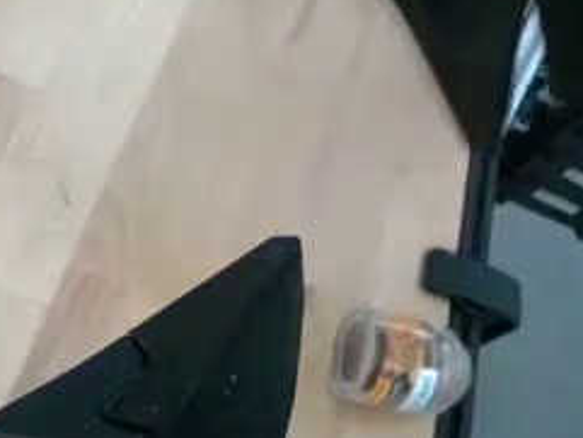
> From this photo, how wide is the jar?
approximately 4.4 cm
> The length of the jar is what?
approximately 6.7 cm
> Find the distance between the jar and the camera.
approximately 35.0 cm
